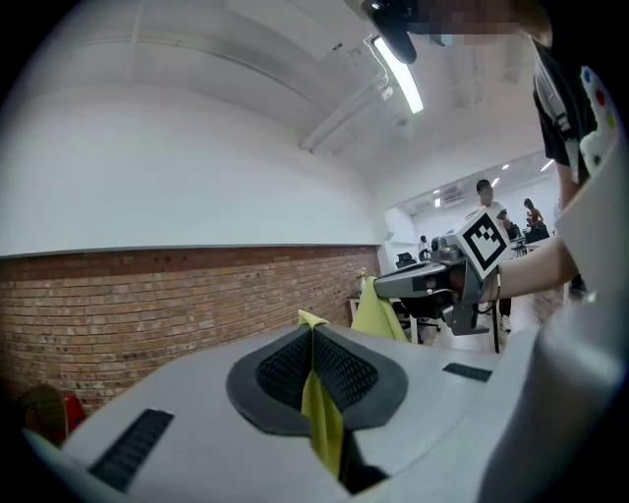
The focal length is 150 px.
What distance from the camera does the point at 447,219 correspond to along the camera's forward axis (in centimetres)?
417.7

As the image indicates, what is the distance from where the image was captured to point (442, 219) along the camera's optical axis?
4293mm

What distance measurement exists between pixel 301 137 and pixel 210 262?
204.4 cm

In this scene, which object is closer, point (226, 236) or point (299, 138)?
point (226, 236)

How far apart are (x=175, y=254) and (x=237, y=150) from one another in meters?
1.013

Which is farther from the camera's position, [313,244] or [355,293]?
[355,293]

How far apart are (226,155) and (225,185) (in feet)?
1.007

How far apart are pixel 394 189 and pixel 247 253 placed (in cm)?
296.5

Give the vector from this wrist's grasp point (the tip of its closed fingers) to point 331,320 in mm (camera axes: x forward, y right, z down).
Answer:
(1518, 225, 745)

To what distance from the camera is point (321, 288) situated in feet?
5.392

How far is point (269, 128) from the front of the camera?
4.702ft

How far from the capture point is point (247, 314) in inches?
40.91

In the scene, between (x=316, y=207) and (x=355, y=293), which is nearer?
(x=316, y=207)

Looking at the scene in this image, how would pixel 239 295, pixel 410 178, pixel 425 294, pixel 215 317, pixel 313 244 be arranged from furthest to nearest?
pixel 410 178 > pixel 313 244 > pixel 239 295 > pixel 215 317 > pixel 425 294

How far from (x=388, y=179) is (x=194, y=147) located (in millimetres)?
3224

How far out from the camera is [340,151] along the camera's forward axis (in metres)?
2.426

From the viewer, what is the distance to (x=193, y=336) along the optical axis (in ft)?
2.439

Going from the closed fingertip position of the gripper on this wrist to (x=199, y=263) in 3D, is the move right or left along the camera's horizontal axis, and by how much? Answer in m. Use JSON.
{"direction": "left", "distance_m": 0.797}

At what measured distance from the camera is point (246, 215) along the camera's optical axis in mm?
1067

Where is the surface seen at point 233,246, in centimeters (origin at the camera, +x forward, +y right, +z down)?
(98.9, -56.2, -4.6)

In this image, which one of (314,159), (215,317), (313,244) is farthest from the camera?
(314,159)

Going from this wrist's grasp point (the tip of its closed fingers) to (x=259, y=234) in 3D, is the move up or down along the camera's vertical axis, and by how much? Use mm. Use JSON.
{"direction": "up", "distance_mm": 197}

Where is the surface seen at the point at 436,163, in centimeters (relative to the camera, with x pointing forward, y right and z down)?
(200.0, 230.7, -164.6)

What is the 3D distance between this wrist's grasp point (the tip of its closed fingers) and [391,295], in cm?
12.5

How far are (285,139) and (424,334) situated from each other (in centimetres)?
325.0

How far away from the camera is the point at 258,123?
132.9 cm

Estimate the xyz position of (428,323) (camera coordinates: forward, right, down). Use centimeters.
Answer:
(183.7, 182.2, 111.9)
